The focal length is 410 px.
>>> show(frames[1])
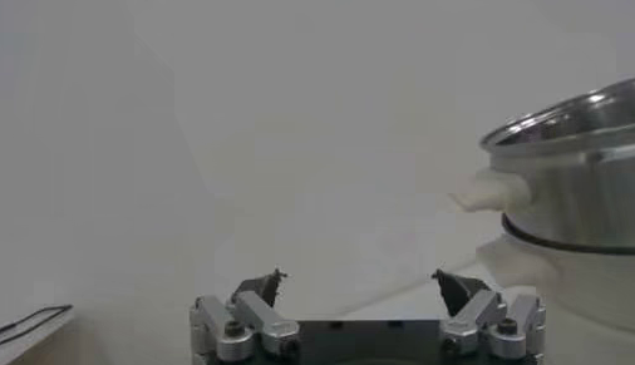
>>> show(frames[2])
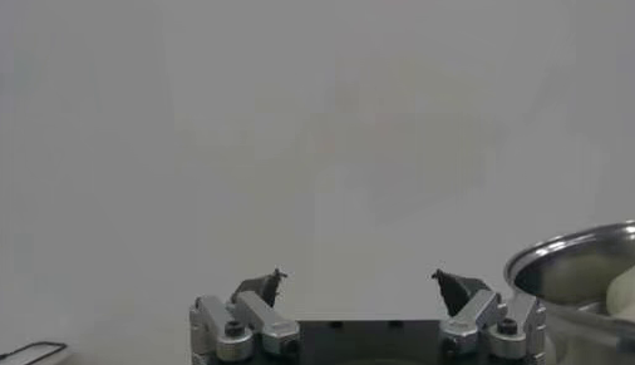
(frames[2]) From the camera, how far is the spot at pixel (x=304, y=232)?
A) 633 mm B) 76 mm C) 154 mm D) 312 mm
A

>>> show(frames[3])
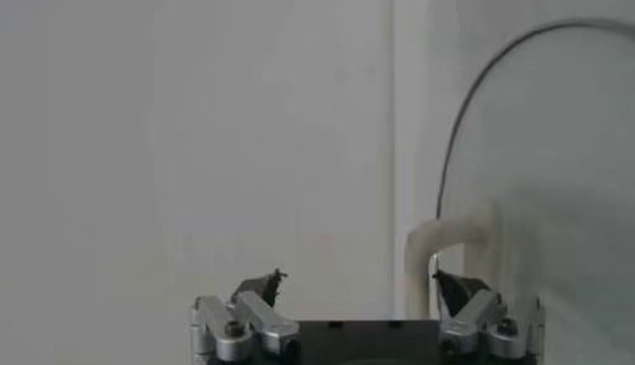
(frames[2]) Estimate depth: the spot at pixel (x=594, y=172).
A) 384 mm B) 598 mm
B

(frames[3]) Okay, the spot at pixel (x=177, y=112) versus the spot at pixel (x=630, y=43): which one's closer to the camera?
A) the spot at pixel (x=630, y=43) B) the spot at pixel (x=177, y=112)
A

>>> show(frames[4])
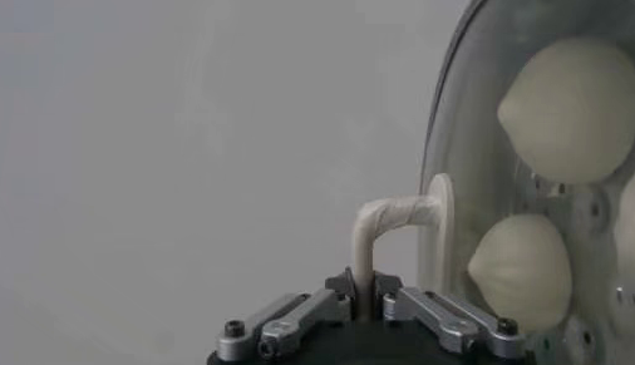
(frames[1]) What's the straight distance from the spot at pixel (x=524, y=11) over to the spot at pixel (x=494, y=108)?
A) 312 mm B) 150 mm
B

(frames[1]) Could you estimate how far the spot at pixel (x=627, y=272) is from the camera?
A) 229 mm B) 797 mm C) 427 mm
A

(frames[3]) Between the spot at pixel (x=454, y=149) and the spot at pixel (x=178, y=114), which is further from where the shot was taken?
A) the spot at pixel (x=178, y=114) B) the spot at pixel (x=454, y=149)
A

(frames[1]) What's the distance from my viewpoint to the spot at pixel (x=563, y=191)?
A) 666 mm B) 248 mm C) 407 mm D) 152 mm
B

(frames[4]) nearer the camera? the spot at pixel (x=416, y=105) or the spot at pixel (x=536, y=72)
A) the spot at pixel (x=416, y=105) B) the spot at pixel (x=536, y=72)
B

